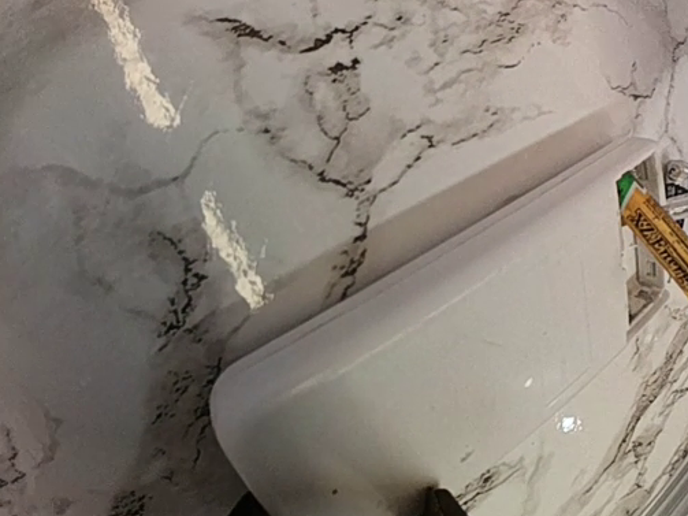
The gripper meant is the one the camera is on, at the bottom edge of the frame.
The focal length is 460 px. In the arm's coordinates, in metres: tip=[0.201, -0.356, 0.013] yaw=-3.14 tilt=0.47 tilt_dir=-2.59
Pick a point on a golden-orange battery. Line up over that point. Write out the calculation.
Golden-orange battery: at (649, 221)
Spot straight below the gripper: (347, 512)
Error right in the picture: about 0.076 m
Error up in the picture: about 0.062 m
Picture right, in the arm's axes = (cos(yaw), sin(yaw)) = (cos(-3.14), sin(-3.14)) = (-1.000, -0.002)
Picture up, in the arm's axes = (-sin(yaw), cos(yaw)) = (0.002, -1.000)
Move = error right * picture right + error up * picture up = 0.076 * (-1.000, -0.002) + 0.062 * (0.002, -1.000) = (-0.076, -0.062) m
New position = tip + move = (0.201, -0.356) + (-0.076, -0.062) = (0.125, -0.418) m
Distance to move = sqrt((-0.076)^2 + (-0.062)^2) = 0.098 m
Lined up before the move (within 0.02 m)? 0.098 >= 0.02, so no
